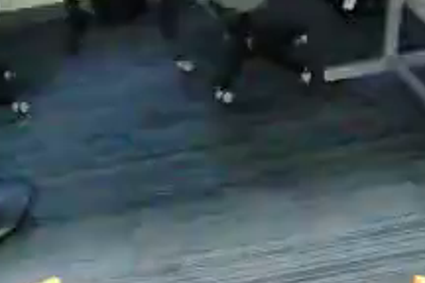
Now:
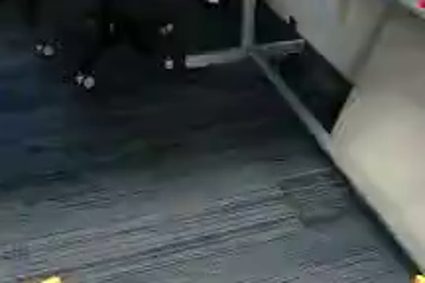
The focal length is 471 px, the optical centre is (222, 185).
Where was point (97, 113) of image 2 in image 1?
[238, 128]
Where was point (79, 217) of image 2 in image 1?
[226, 235]
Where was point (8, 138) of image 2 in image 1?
[157, 154]
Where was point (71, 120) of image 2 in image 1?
[213, 137]
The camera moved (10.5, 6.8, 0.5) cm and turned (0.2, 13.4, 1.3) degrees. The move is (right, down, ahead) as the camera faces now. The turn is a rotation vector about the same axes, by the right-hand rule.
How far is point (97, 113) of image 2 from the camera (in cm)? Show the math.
Same point in image 1: (238, 128)
Lens distortion: small
Without the rotation = (238, 128) rotated by (-0.2, -13.4, -1.3) degrees = (125, 129)
Parallax in x = 125 − 97 = 28 px
Pixels from centre = 125 − 222 = -97 px
Depth = (focal length × move right − pixels from centre × move ahead) / parallax = (471 × 10.5 − (-97) × 0.5) / 28 = (4945.5 − (-48.5)) / 28 = 4994 / 28 = 178.4 cm
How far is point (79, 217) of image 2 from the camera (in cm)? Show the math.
Same point in image 1: (226, 235)
Lens distortion: small
Without the rotation = (226, 235) rotated by (-0.2, -13.4, -1.3) degrees = (115, 239)
Parallax in x = 115 − 79 = 36 px
Pixels from centre = 115 − 222 = -107 px
Depth = (focal length × move right − pixels from centre × move ahead) / parallax = (471 × 10.5 − (-107) × 0.5) / 36 = (4945.5 − (-53.5)) / 36 = 4999 / 36 = 138.9 cm
